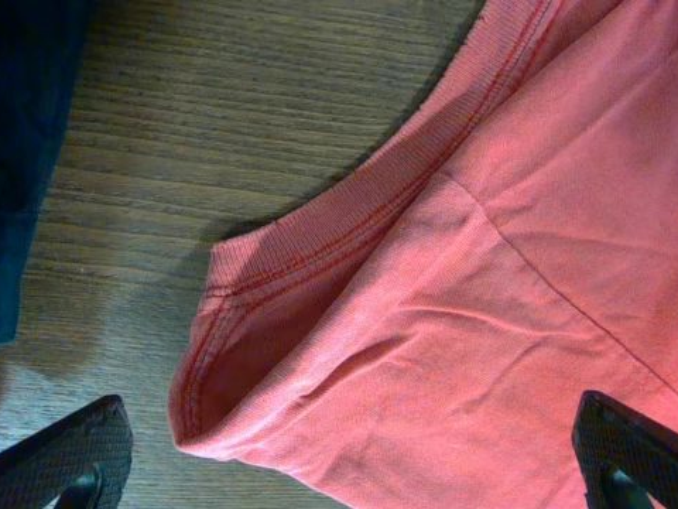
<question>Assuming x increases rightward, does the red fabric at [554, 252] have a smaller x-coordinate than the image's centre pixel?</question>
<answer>no</answer>
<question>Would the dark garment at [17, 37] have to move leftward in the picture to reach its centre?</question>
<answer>no</answer>
